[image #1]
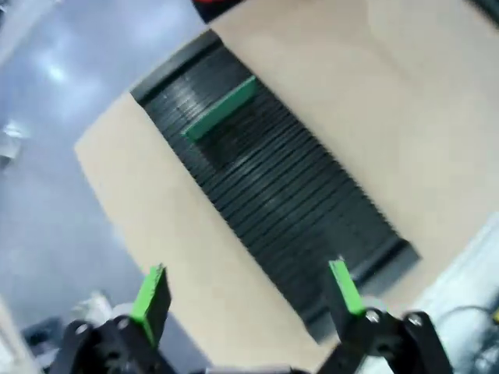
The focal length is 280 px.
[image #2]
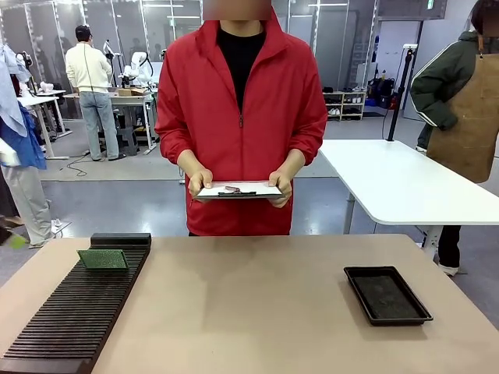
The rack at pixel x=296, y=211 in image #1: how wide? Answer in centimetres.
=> 17.1 cm
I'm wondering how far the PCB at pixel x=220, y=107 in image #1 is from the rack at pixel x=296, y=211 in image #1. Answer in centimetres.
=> 17.5 cm
